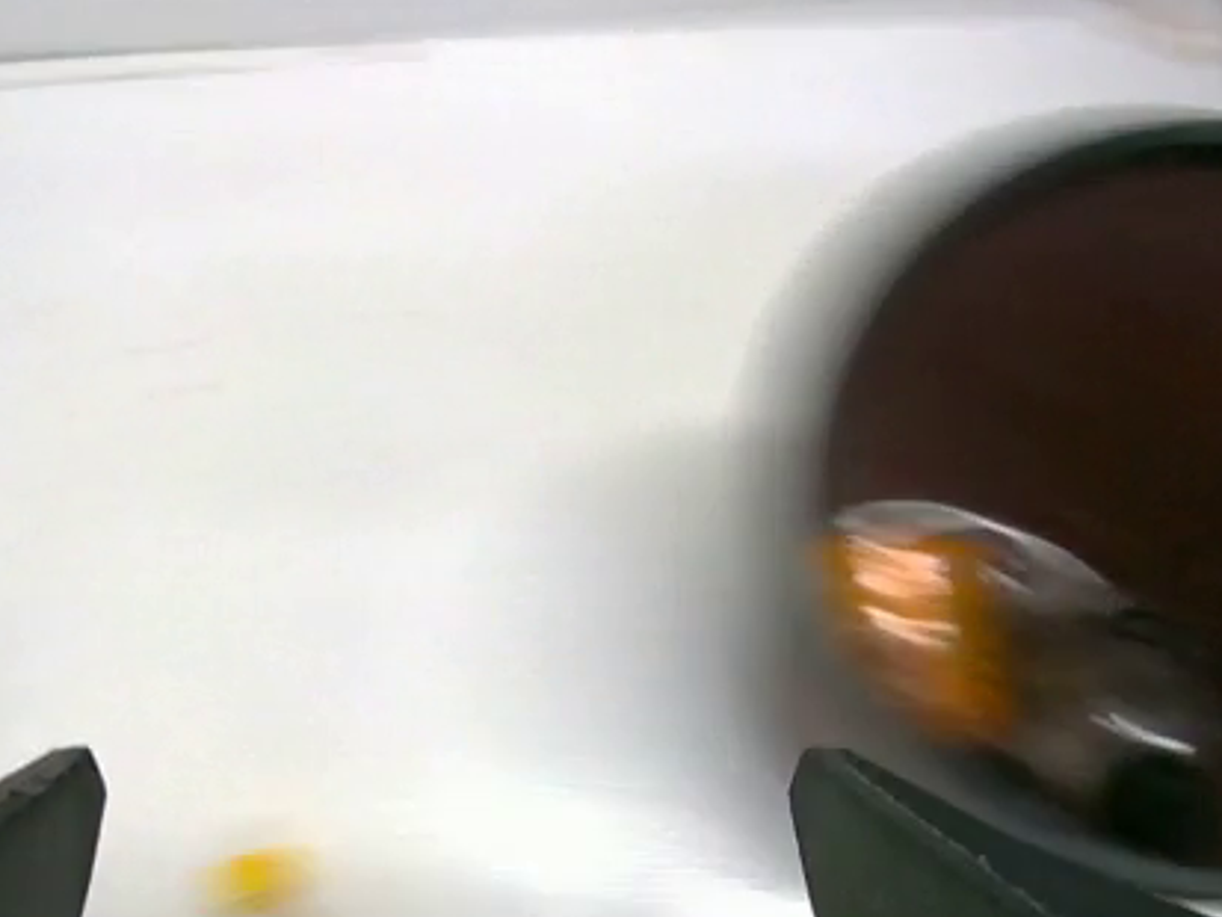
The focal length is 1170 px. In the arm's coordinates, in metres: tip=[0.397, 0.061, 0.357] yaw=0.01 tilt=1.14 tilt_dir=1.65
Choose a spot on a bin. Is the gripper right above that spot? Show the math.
Bin: pixel (1155, 196)
Going straight down, the gripper lands at: (583, 886)
Offset right in the picture ≈ 0.172 m
Offset up in the picture ≈ 0.167 m
Picture right, in the arm's axes = (cos(yaw), sin(yaw)) = (cos(0.01), sin(0.01)) = (1.000, 0.010)
Picture up, in the arm's axes = (-sin(yaw), cos(yaw)) = (-0.010, 1.000)
Move = offset right × picture right + offset up × picture up = 0.172 × (1.000, 0.010) + 0.167 × (-0.010, 1.000) = (0.170, 0.169) m
Goal = tip + move = (0.397, 0.061) + (0.170, 0.169) = (0.567, 0.230) m
Length of the move = √(0.170² + 0.169²) = 0.240 m
Lined up (within 0.02 m)? 0.240 ≥ 0.02, so no
